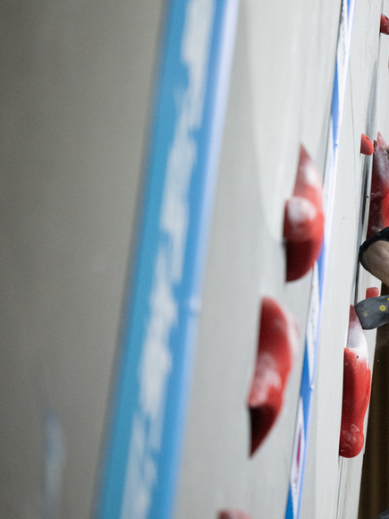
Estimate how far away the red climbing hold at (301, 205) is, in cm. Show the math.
Opposite edges: (302, 145), (301, 278)
Real span ~ 20.1 cm
Span in the image = sqrt((302 - 301)**2 + (278 - 145)**2) = 133 px
Focal length ~ 2570 px
Depth = focal length * real span / span in the image = 2570 * 20.1 / 133 = 388.4 cm
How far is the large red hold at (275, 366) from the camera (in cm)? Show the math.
Opposite edges: (275, 299), (252, 455)
Real span ~ 21.7 cm
Span in the image = sqrt((275 - 252)**2 + (455 - 299)**2) = 158 px
Depth = focal length * real span / span in the image = 2570 * 21.7 / 158 = 353.0 cm
